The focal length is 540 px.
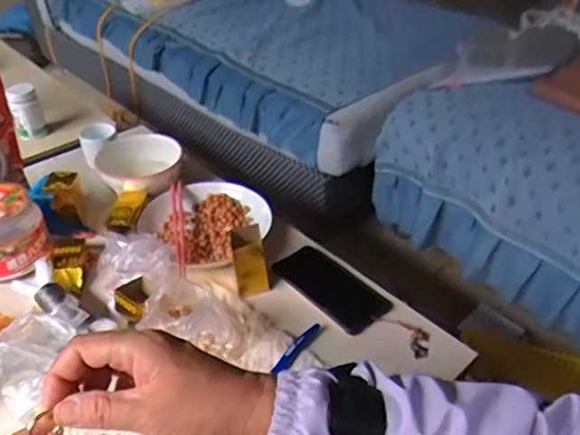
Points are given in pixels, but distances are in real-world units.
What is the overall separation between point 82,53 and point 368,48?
1.137m

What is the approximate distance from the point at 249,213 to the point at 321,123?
0.524 meters

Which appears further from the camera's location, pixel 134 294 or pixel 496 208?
pixel 496 208

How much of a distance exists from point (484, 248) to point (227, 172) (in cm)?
81.0

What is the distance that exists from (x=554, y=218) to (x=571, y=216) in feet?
0.111

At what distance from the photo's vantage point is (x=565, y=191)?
45.73 inches

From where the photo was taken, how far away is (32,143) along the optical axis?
100.0cm

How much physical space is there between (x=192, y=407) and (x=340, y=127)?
100.1 cm

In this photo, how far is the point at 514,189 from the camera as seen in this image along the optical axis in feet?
3.935

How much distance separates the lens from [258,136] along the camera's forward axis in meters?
1.433

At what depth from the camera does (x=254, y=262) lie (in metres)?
0.725

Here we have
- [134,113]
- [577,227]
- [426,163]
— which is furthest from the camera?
[134,113]

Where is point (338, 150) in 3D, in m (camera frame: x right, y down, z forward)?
(0.114, -0.157, 1.265)

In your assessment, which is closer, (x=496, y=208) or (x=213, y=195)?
(x=213, y=195)

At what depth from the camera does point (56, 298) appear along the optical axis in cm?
67.0

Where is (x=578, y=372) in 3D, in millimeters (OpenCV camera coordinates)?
(638, 341, 1187)

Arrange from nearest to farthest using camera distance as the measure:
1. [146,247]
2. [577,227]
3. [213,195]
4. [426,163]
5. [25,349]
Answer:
1. [25,349]
2. [146,247]
3. [213,195]
4. [577,227]
5. [426,163]

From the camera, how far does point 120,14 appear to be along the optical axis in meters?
1.828

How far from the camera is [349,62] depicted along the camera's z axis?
1380mm

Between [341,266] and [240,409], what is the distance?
0.454m

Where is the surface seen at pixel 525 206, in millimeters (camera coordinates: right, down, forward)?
(522, -25, 1194)

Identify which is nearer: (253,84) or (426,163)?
(426,163)

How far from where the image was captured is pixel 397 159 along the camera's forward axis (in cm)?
135.5
